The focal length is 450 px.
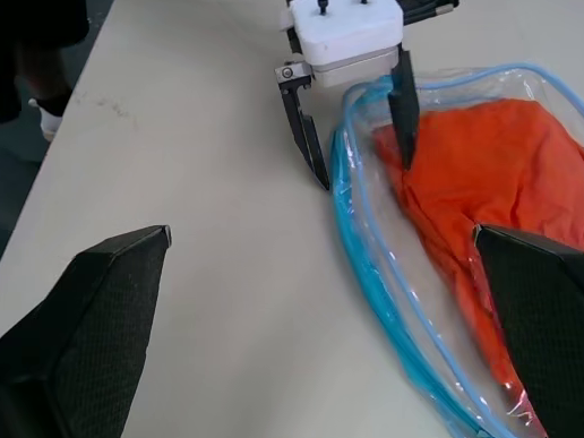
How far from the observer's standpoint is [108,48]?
13.81 inches

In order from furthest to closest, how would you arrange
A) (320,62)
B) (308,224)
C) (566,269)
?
(308,224), (320,62), (566,269)

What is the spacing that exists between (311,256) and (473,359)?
0.108 m

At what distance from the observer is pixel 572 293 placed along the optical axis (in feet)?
0.228

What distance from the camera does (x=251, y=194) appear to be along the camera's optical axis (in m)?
0.295

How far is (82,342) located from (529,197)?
0.919 ft

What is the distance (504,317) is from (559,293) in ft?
0.068

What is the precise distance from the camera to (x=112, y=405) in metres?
0.071

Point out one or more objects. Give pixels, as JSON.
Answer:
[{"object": "clear plastic pouch", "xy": [464, 326]}]

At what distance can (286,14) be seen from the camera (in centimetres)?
22.5

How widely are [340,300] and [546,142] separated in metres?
0.171

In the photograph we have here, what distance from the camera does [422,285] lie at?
10.69 inches

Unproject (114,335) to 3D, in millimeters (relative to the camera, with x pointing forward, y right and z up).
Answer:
(72, -28, -19)

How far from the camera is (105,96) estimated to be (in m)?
0.325

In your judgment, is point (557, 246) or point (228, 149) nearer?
point (557, 246)

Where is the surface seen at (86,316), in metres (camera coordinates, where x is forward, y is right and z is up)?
(0.063, -0.029, -0.014)

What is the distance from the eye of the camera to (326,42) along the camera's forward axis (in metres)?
0.196

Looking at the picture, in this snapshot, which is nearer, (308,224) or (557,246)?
(557,246)
